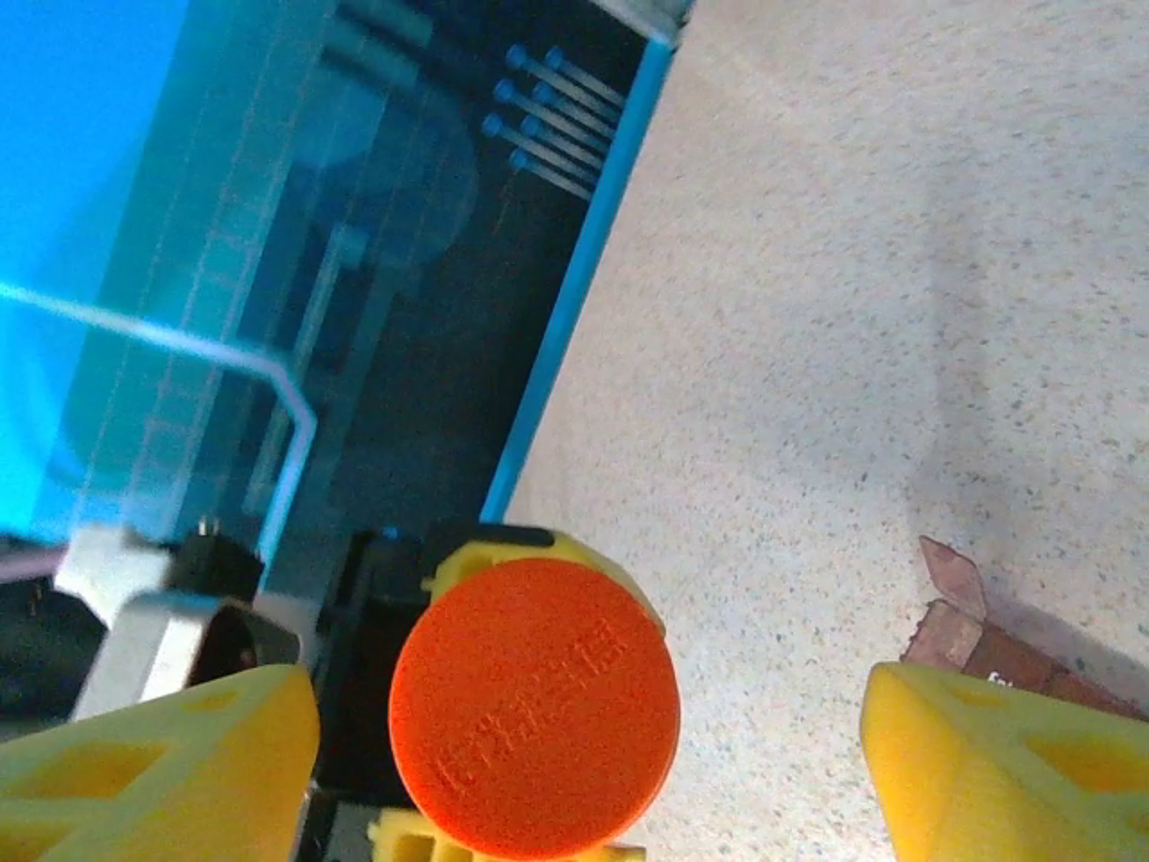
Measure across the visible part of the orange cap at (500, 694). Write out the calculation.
Real span ≈ 4.9 cm
Opposite edges: (390, 688), (679, 706)
Span in the image = √((679 - 390)² + (706 - 688)²) = 290 px
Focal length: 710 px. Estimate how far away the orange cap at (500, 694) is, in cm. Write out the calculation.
Distance = focal length · real span / span in the image = 710 · 4.9 / 290 = 12.0 cm
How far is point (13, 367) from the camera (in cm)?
58.7
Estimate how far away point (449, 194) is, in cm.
72.3
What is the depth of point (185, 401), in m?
0.652
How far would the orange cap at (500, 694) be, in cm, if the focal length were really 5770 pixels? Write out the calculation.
Distance = focal length · real span / span in the image = 5770 · 4.9 / 290 = 97.5 cm
